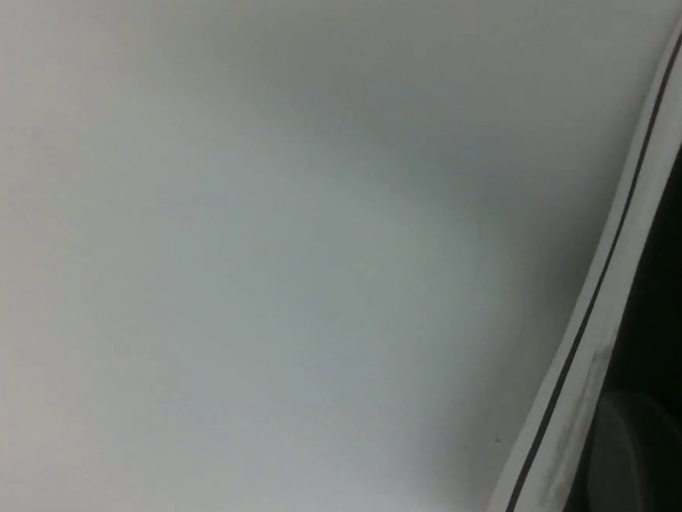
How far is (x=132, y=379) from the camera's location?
7.01 inches

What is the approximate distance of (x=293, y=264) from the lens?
18.1cm

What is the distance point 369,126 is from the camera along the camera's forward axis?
0.18 meters

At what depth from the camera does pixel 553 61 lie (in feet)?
0.60

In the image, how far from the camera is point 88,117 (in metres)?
0.17

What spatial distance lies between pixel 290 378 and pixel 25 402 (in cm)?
6.4

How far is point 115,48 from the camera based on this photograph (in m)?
0.17

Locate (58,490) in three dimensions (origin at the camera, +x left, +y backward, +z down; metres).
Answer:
(0.070, -0.178, 0.058)

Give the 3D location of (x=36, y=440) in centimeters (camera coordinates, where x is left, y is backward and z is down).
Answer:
(7.5, -17.6, 4.6)

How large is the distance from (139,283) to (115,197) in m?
0.02

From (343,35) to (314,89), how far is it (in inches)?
0.61

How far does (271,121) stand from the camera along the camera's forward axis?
0.582 feet

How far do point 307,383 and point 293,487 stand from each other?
0.092ft

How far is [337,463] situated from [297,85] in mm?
99

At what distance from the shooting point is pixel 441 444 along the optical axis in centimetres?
18.9

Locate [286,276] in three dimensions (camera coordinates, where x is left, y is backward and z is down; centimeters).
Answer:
(1.4, -18.1, 0.5)

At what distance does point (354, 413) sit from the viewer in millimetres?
185
